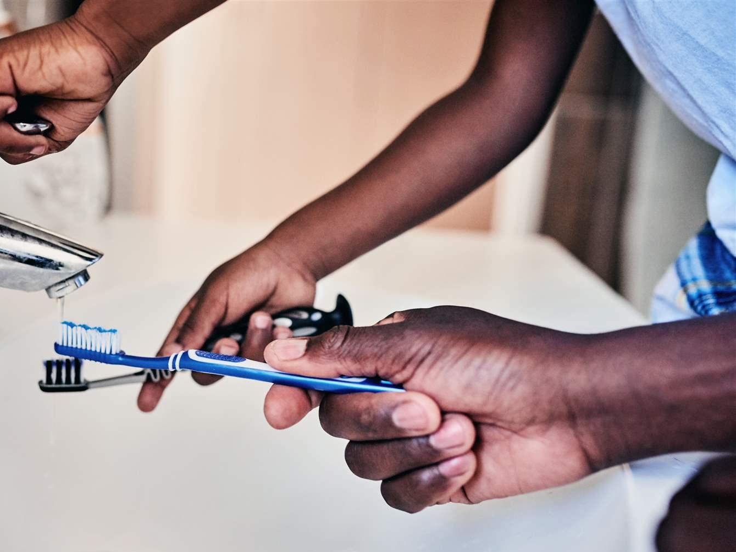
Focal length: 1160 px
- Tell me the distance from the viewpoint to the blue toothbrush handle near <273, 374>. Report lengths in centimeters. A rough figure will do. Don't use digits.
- Forty-nine centimetres
